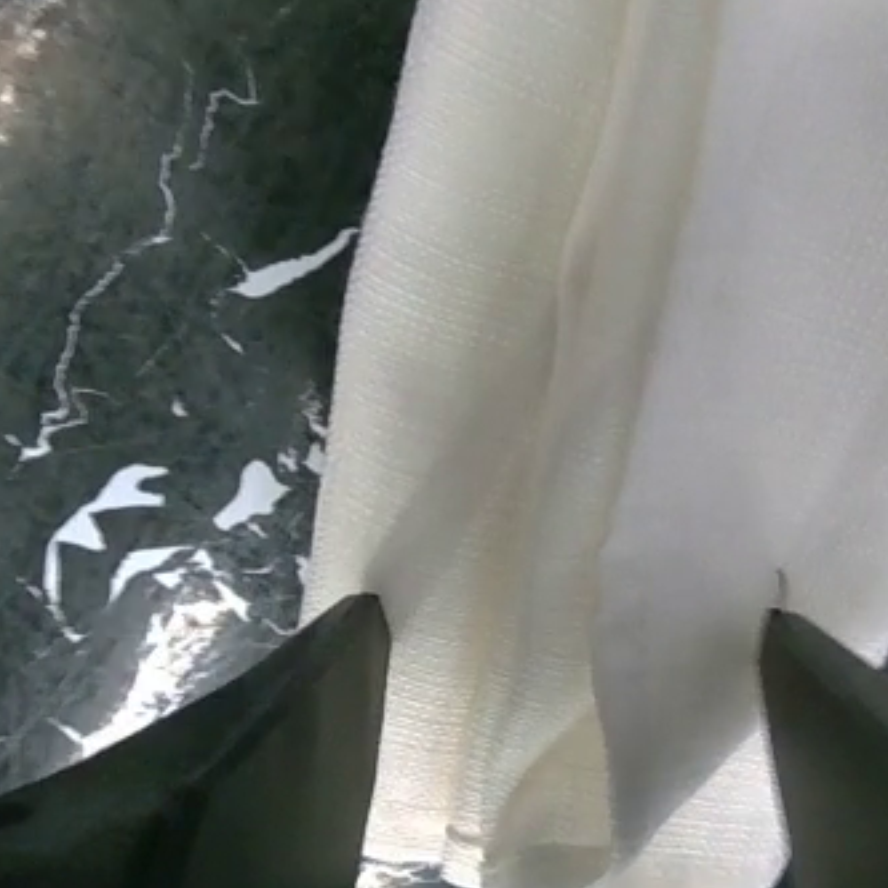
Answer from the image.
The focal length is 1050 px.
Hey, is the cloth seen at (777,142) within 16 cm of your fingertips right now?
Yep.
